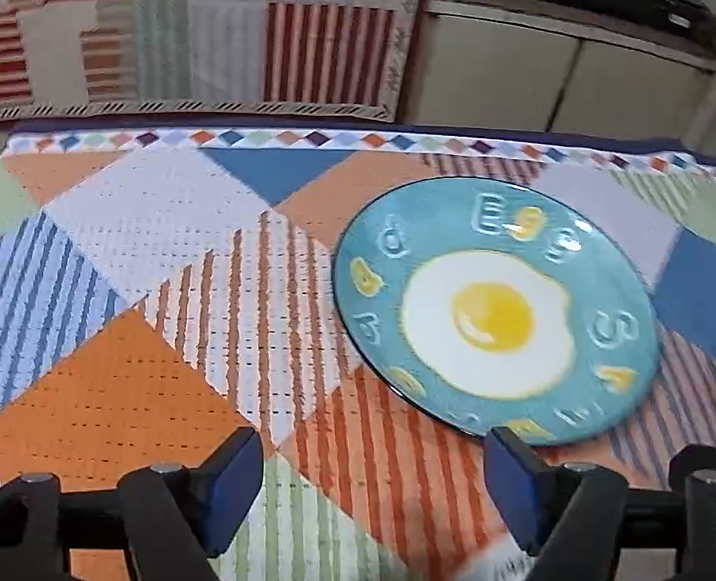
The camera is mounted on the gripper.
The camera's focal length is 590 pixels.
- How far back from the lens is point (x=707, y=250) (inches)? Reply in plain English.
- In this image, the depth of point (x=707, y=250) is roughly 17.0 inches.
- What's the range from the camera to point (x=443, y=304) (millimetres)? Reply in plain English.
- Point (x=443, y=304) sits 353 millimetres from the camera.
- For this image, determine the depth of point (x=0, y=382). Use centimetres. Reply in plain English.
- The estimated depth of point (x=0, y=382) from the camera is 29.0 centimetres.
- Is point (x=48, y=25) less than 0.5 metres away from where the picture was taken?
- no
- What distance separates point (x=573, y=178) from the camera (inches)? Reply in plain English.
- From where the picture was taken, point (x=573, y=178) is about 18.4 inches away.
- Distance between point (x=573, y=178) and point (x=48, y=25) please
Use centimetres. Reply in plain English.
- The distance from point (x=573, y=178) to point (x=48, y=25) is 105.3 centimetres.
